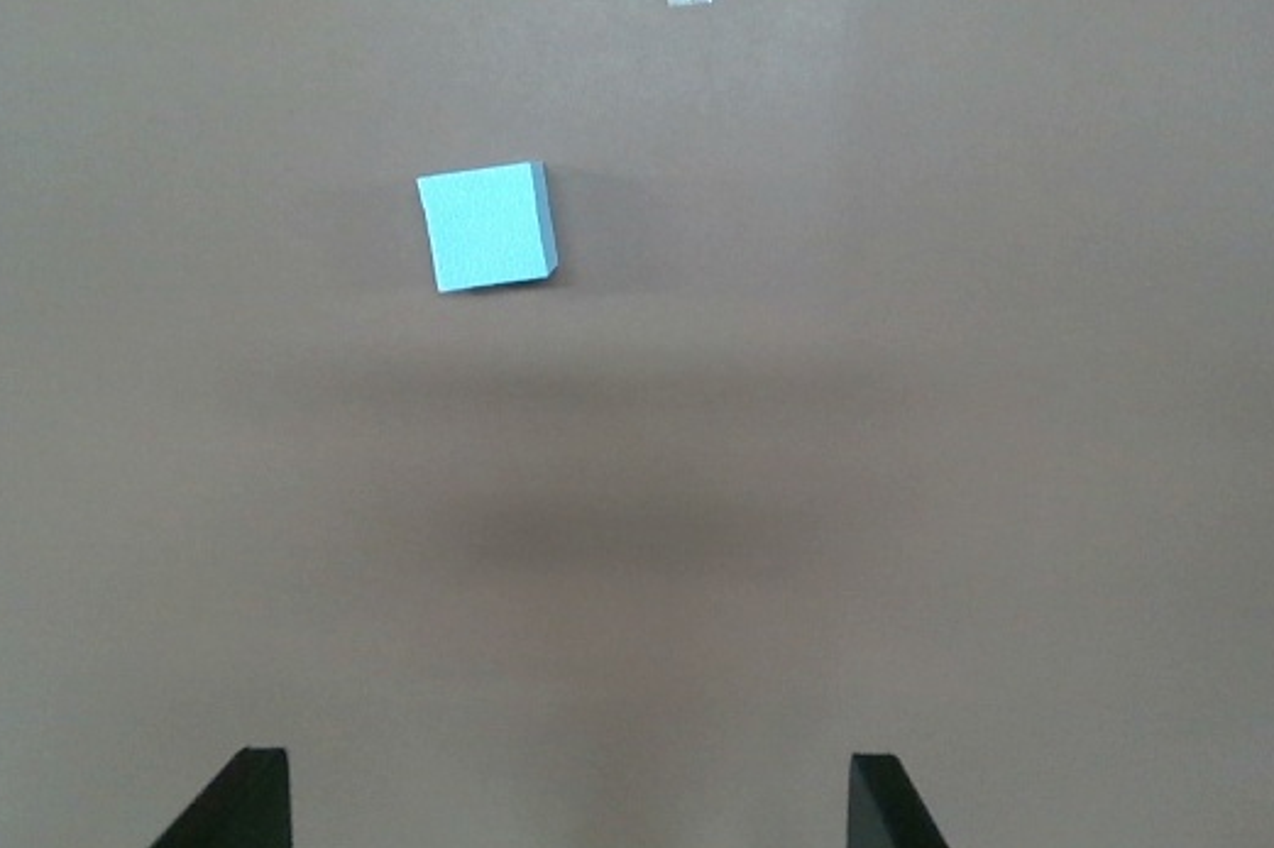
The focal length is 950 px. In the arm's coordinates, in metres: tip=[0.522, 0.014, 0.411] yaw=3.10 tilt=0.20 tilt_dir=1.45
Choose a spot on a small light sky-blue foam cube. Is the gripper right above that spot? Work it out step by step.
Small light sky-blue foam cube: at (487, 218)
Going straight down, the gripper lands at: (626, 317)
Gap right in the image: about -0.071 m
Gap up in the image: about 0.064 m
Image right, in the arm's axes = (cos(yaw), sin(yaw)) = (cos(3.10), sin(3.10)) = (-0.999, 0.042)
Image up, in the arm's axes = (-sin(yaw), cos(yaw)) = (-0.042, -0.999)
Move = gap right * image right + gap up * image up = -0.071 * (-0.999, 0.042) + 0.064 * (-0.042, -0.999) = (0.068, -0.067) m
Target = tip + move = (0.522, 0.014) + (0.068, -0.067) = (0.590, -0.053) m
Length of the move = sqrt(0.068^2 + (-0.067)^2) = 0.095 m
Lined up (within 0.02 m)? 0.095 >= 0.02, so no
